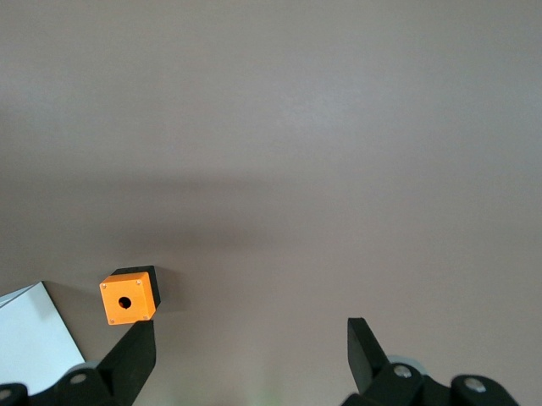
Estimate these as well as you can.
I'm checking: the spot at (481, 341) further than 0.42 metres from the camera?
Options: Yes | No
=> Yes
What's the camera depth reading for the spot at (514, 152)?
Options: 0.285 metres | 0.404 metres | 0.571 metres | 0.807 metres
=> 0.571 metres
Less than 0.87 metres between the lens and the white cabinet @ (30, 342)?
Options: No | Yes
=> Yes
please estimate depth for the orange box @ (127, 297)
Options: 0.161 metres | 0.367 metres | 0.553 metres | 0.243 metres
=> 0.553 metres
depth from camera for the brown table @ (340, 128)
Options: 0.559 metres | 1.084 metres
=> 0.559 metres
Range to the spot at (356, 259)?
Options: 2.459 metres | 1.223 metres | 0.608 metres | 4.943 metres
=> 0.608 metres
